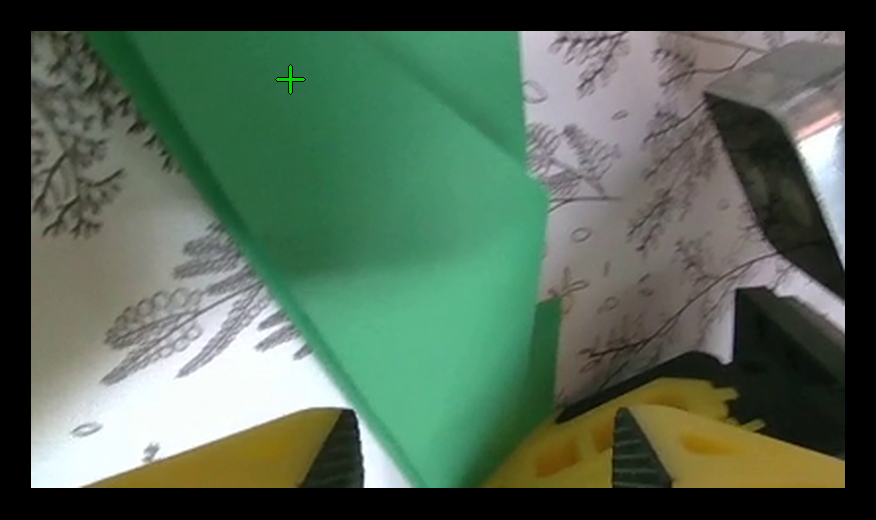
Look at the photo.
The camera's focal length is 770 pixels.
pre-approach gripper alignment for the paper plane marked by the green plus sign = 2.8 centimetres to the left, 3.5 centimetres up
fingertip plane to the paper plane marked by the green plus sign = 3.2 centimetres
